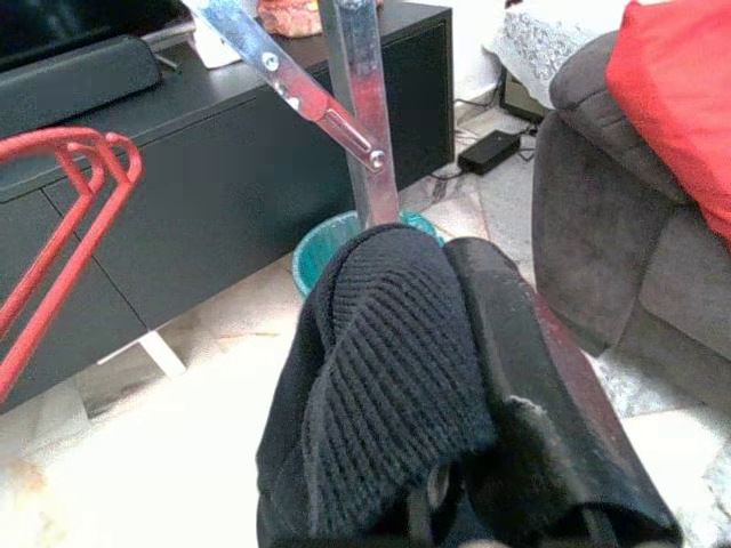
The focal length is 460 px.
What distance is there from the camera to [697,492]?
69.0cm

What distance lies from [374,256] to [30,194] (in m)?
0.701

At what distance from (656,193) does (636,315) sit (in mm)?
221

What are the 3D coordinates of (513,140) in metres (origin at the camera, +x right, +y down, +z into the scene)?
(0.448, -0.391, 1.404)

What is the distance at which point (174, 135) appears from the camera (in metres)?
0.675

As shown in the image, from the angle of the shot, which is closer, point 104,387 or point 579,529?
point 579,529

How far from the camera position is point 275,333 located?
1.041 metres

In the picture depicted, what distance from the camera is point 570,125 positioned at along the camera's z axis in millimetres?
632

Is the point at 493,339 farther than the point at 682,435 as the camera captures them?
No

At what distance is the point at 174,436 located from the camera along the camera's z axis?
0.899 meters

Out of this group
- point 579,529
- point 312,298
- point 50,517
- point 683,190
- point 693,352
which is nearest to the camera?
point 579,529

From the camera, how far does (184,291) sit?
0.818 meters

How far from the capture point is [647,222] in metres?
0.608

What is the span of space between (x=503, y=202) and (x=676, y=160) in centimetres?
77.3

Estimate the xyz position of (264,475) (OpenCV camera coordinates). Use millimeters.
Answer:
(-21, 42, 94)

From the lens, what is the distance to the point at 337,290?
7.6 centimetres

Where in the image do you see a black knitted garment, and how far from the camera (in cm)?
(388, 389), 5.6 cm

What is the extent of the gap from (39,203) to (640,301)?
86.3 centimetres
